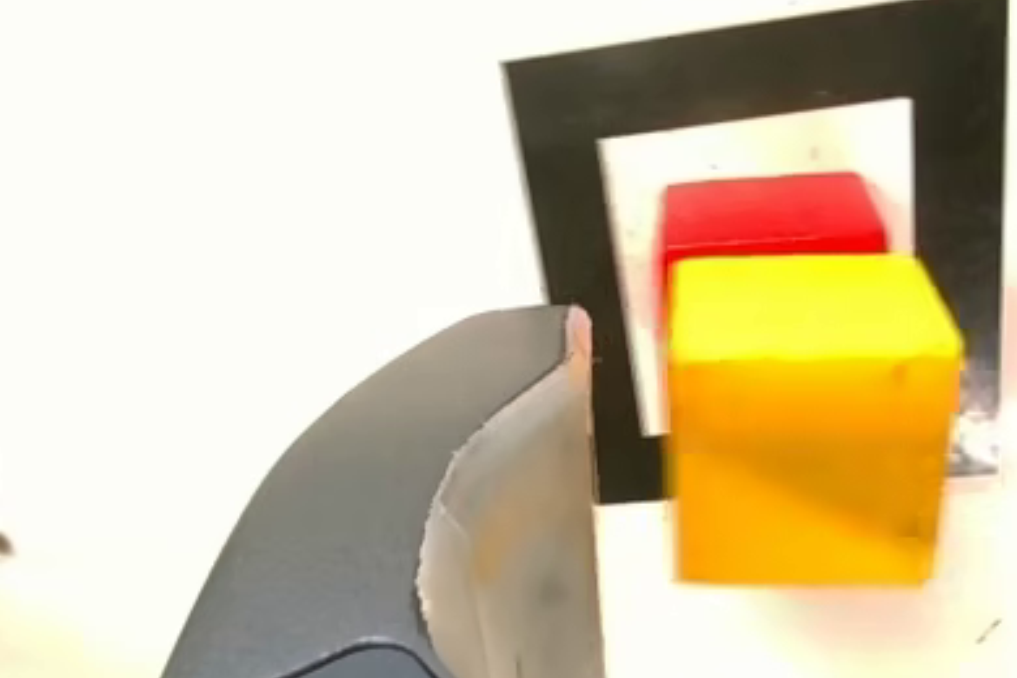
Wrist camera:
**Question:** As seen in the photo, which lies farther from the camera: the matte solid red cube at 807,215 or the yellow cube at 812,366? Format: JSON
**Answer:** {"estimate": "matte solid red cube"}

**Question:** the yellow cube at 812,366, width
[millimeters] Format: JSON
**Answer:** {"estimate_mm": 40}

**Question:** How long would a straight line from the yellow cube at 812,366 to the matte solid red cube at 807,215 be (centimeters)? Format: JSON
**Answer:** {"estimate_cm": 5.3}

